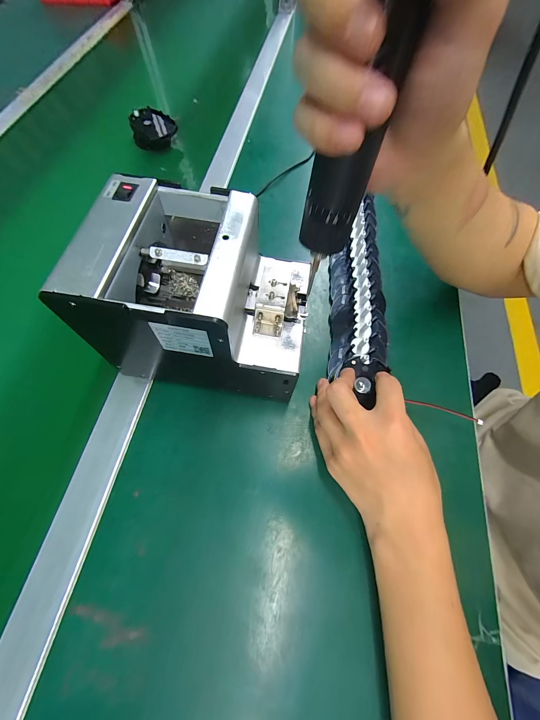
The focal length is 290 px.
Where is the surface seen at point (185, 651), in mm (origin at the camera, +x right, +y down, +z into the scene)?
(-65, 224, 222)

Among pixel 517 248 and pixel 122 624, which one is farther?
pixel 517 248

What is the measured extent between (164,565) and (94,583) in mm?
55

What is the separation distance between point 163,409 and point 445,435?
0.975 feet

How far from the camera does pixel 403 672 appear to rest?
193 mm

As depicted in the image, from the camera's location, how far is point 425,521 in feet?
0.686

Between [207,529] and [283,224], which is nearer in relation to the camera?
[207,529]

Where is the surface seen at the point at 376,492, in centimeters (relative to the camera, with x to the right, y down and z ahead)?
(8.2, 10.2, 22.2)

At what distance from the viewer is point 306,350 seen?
1.103ft

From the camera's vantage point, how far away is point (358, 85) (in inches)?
4.89

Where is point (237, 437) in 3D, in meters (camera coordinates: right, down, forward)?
(-0.034, 0.080, 0.297)

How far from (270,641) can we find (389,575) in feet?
0.359

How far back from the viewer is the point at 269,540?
9.98 inches

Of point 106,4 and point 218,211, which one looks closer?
point 218,211

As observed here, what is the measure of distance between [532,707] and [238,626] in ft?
1.536

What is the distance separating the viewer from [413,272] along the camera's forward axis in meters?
0.388

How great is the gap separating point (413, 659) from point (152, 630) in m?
0.192

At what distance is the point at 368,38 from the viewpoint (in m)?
0.113

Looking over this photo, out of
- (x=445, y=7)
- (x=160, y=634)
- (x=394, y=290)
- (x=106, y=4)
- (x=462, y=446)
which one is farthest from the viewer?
(x=106, y=4)

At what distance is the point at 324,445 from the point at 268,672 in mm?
173

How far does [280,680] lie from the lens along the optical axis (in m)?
0.217

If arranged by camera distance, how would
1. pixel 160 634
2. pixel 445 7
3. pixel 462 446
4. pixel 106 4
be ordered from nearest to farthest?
pixel 445 7 → pixel 160 634 → pixel 462 446 → pixel 106 4

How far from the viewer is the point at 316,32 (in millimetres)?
119
